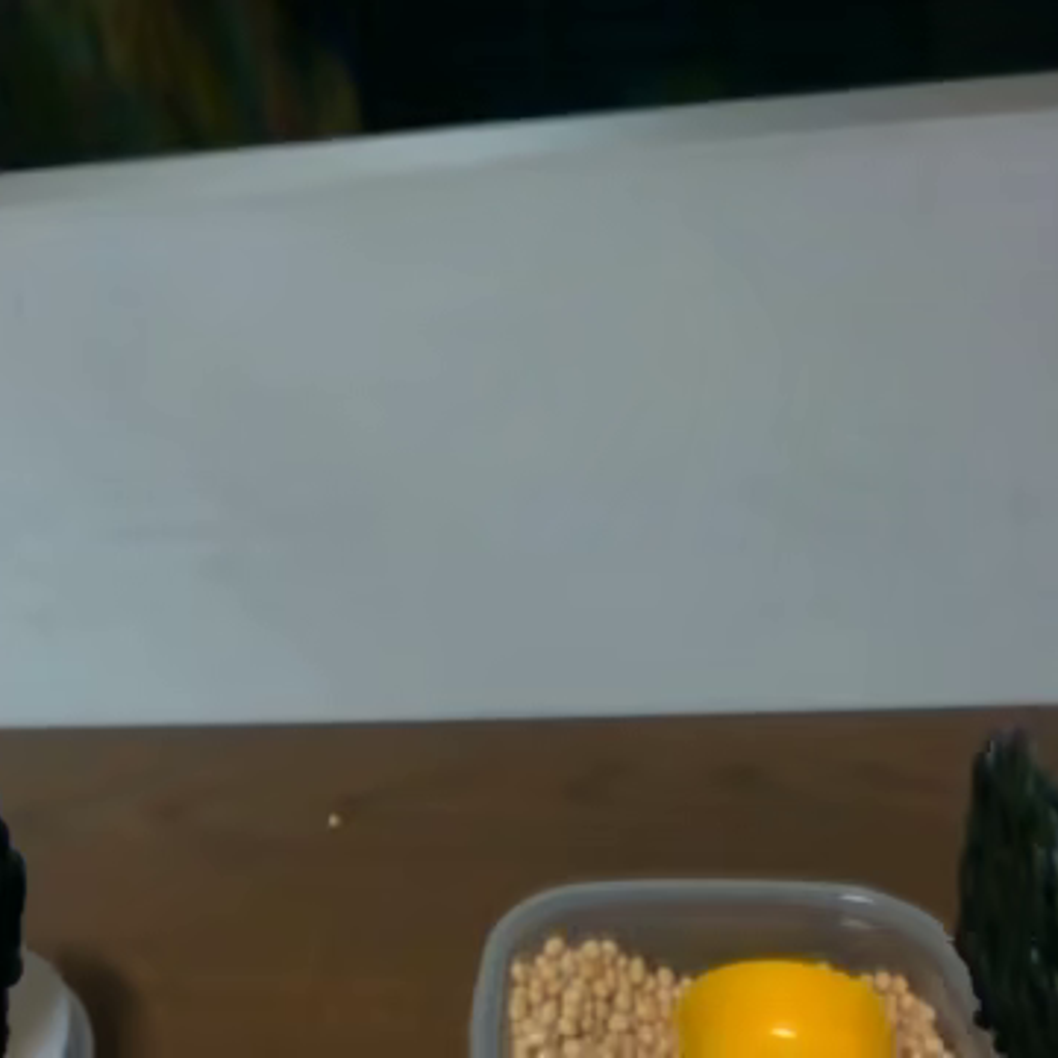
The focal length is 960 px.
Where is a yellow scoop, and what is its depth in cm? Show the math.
Pixel: (771, 1009)
Edge pixels: (677, 1009), (883, 1009)
Apparent size = 883 − 677 = 206 px
Real size ≈ 6.4 cm
Distance from the camera = focal length × real size ÷ apparent size = 960 × 6.4 ÷ 206 = 29.8 cm
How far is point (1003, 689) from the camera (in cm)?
60.6
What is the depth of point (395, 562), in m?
0.62
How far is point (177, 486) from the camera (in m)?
0.62
